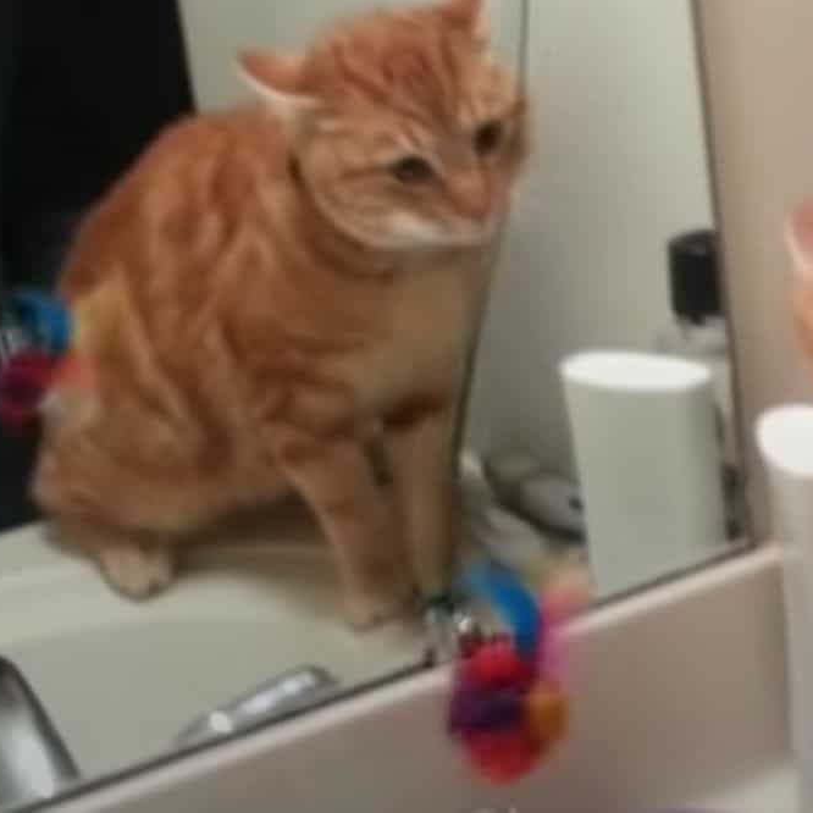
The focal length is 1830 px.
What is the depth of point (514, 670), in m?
0.792
